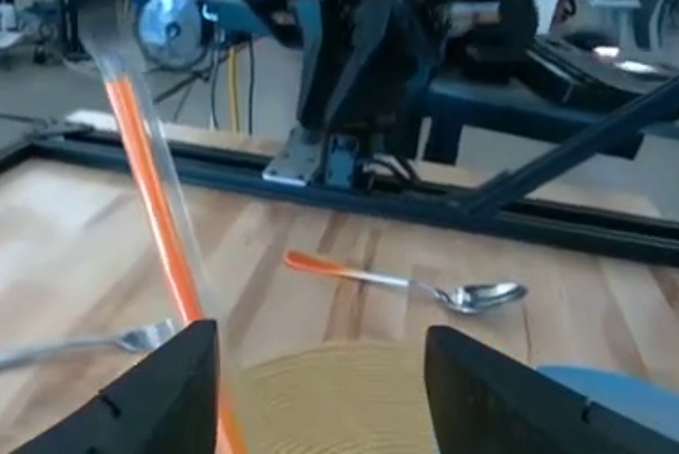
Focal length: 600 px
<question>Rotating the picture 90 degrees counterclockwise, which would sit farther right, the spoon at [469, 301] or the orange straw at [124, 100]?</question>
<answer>the spoon</answer>
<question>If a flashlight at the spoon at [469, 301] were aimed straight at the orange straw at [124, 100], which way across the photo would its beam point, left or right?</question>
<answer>left</answer>
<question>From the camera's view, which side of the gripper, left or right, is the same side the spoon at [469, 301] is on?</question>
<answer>right</answer>
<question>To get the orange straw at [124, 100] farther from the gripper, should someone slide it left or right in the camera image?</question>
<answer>left</answer>
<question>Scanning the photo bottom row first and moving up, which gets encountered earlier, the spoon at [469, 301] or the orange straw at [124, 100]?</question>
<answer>the spoon</answer>
